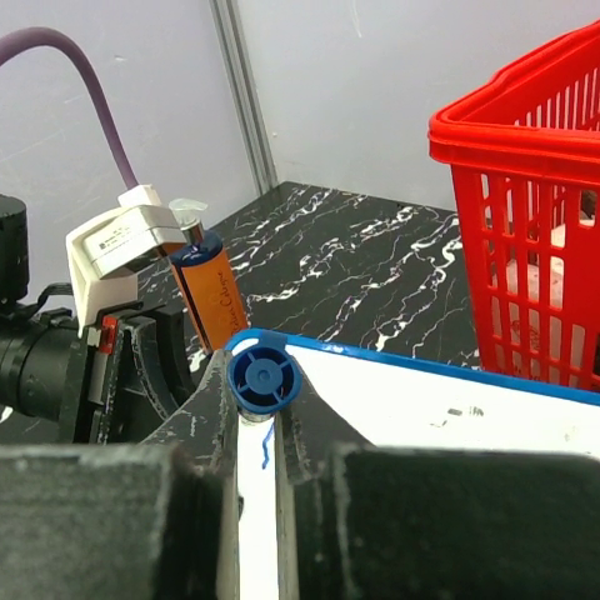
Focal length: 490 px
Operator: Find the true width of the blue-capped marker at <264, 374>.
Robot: 14 millimeters
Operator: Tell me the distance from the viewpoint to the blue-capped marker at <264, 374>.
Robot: 94 millimeters
